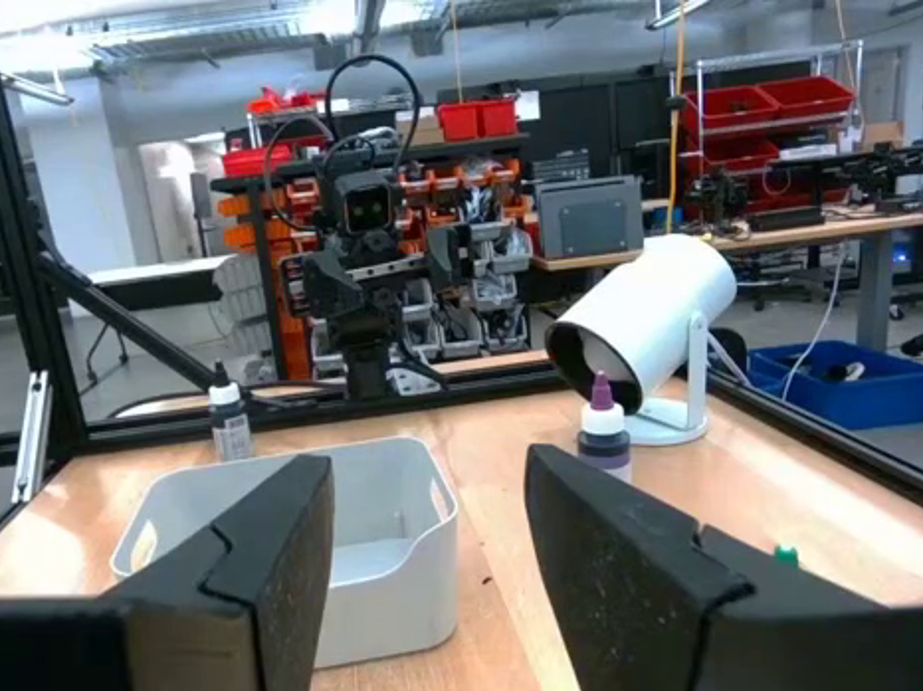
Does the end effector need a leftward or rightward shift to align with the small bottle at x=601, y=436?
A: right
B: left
A
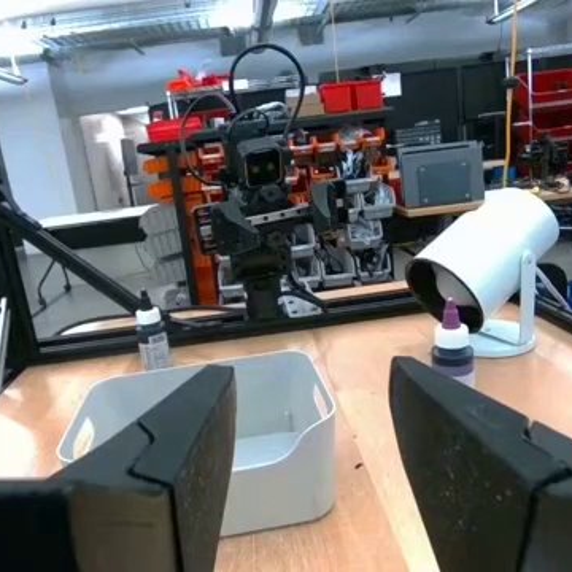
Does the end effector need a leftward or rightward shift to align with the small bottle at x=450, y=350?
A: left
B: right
B
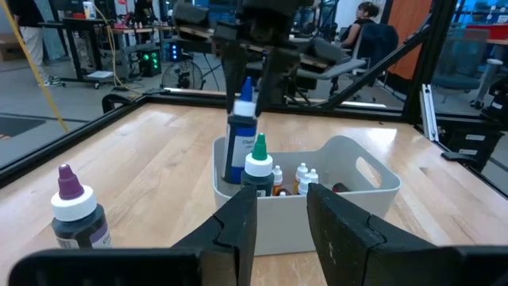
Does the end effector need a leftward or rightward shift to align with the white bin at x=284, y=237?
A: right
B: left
A
